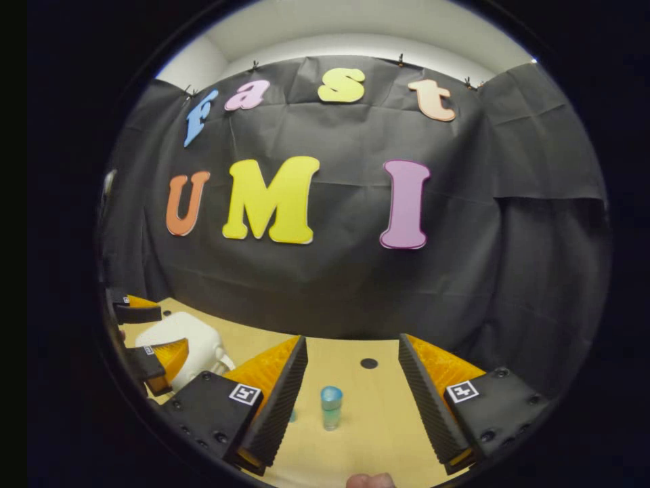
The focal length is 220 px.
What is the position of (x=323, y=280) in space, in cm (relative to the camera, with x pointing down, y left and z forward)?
(13.8, 0.4, 75.1)

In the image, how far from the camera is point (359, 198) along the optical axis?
71.5cm

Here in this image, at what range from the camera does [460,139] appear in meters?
0.695

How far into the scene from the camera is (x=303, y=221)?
0.746 metres

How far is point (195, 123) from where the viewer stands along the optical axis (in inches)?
32.19

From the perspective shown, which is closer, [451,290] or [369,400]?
[369,400]

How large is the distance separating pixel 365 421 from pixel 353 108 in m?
1.120

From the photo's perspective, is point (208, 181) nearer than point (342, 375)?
No

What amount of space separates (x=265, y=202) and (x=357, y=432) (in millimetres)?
821

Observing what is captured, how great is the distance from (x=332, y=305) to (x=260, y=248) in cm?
34.7

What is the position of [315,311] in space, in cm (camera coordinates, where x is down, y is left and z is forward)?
(27.5, 3.9, 77.9)

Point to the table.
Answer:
(257,340)

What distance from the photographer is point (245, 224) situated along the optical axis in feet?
2.565

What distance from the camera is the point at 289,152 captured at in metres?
0.749

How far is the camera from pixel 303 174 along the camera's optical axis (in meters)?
0.740

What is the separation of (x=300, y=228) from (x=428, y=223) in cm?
44.0

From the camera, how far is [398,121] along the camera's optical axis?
2.310 feet
